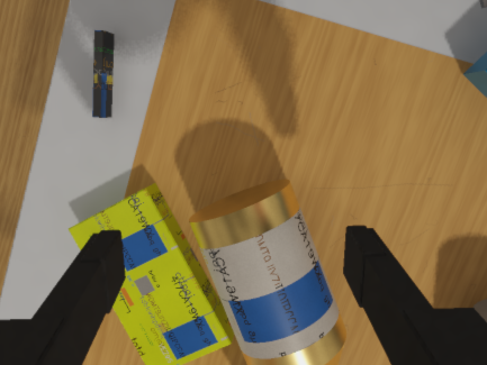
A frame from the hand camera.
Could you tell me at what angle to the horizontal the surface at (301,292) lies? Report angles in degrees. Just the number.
37
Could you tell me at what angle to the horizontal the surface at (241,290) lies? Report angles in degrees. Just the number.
19
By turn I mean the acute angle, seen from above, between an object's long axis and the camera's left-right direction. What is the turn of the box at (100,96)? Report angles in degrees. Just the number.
85
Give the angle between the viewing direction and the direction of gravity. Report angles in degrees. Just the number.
13
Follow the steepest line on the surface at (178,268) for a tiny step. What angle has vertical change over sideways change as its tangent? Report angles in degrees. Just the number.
0
